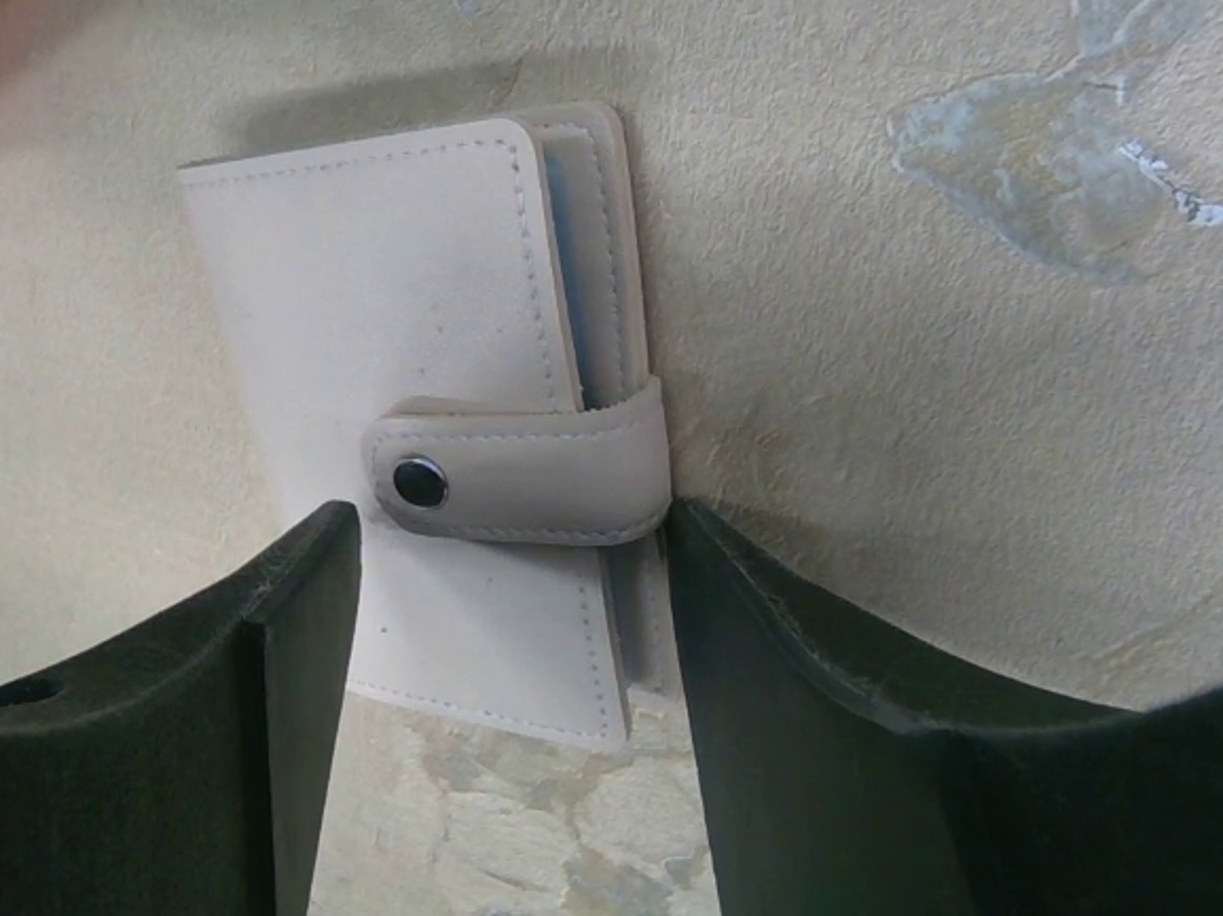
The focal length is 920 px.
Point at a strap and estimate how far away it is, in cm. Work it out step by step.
Location: (540, 466)
Edge pixels: (374, 497), (669, 456)
Size in pixels = √((669 − 374)² + (497 − 456)²) = 298 px
True size ≈ 5.0 cm
Depth = focal length × true size ÷ size in pixels = 920 × 5.0 ÷ 298 = 15.4 cm
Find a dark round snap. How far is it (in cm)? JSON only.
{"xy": [417, 481], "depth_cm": 15.0}
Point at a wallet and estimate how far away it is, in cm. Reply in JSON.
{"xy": [392, 303], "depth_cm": 15.2}
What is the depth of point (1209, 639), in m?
0.120
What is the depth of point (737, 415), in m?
0.140
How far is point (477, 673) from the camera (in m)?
0.173
